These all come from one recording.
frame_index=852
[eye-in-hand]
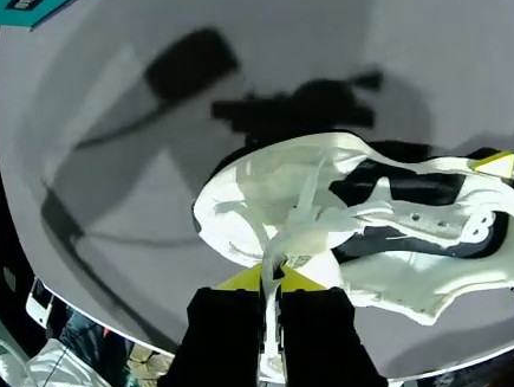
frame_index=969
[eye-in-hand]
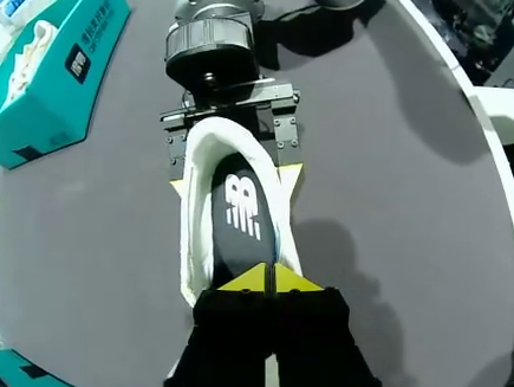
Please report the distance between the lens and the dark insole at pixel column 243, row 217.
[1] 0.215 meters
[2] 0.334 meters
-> 1
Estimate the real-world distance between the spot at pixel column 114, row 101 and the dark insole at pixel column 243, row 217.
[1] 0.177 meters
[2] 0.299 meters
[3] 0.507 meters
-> 2
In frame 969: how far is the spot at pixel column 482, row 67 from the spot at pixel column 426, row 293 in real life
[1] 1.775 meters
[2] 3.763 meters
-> 1
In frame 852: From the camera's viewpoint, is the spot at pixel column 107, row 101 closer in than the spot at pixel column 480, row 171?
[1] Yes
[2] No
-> 2
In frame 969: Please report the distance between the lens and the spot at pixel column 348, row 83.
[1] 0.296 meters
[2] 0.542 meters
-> 1
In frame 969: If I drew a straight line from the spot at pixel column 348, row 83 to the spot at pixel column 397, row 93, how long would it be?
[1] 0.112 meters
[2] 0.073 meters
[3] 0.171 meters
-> 2
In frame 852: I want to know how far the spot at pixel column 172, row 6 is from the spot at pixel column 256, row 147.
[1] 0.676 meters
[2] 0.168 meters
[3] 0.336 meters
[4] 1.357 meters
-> 2
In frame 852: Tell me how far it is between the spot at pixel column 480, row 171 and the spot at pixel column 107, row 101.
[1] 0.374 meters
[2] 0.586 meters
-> 1
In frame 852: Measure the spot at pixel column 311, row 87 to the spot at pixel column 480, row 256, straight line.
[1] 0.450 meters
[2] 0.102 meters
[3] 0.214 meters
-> 3
